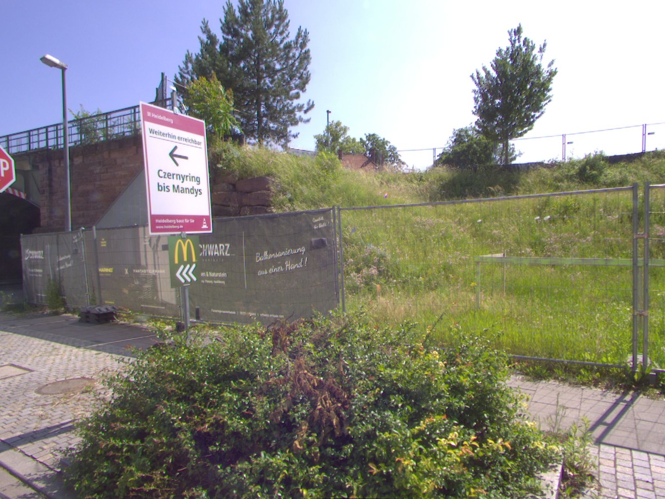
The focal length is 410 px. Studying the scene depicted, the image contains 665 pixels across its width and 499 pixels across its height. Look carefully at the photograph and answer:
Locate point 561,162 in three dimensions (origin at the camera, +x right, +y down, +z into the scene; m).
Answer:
(12.21, -4.44, 21.37)

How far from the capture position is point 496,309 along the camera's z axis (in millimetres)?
6230

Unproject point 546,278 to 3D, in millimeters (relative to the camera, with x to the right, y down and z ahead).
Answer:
(4919, 638, 9190)

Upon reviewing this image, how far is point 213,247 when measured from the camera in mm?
7049

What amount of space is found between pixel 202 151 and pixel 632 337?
18.3ft

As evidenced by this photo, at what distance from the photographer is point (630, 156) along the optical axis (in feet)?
64.3

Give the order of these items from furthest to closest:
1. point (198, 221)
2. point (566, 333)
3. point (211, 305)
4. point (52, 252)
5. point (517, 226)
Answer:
1. point (517, 226)
2. point (52, 252)
3. point (211, 305)
4. point (566, 333)
5. point (198, 221)

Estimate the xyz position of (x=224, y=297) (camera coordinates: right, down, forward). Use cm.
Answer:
(-183, 78, 699)

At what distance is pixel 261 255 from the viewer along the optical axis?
6.44 metres

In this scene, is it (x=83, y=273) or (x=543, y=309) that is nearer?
(x=543, y=309)

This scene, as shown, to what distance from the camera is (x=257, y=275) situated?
21.7 ft

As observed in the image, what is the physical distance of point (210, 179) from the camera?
4.65 m

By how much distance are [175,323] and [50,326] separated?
8.70 ft

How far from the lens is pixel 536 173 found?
21.0 metres

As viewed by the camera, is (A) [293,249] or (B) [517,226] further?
(B) [517,226]

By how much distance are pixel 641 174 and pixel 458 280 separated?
14.7 meters

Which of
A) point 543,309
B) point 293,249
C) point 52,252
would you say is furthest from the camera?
point 52,252

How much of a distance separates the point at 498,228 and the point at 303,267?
322 inches

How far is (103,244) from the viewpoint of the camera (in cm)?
917

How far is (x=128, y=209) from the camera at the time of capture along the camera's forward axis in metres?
15.4

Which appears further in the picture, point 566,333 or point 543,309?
point 543,309

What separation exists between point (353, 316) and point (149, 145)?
3.92 m

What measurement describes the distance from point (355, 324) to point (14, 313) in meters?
9.40
